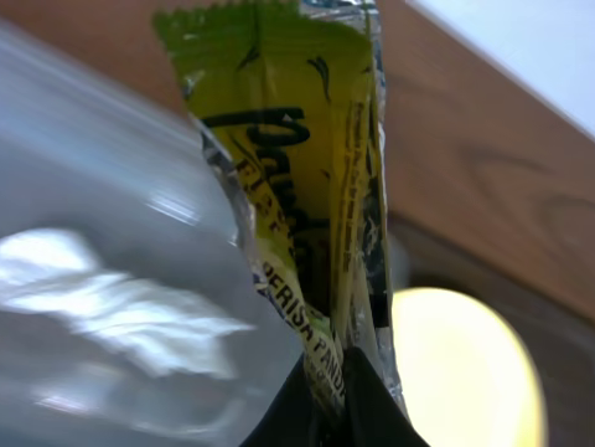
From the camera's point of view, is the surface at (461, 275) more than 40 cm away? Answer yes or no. No
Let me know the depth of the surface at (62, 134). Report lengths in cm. 22.9
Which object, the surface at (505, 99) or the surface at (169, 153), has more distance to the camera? surface at (505, 99)
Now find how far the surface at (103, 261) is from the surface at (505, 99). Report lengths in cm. 33.9
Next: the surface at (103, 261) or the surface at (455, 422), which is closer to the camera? surface at (103, 261)
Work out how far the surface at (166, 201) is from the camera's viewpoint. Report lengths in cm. 24.0
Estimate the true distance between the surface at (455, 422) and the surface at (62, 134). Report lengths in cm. 30.8
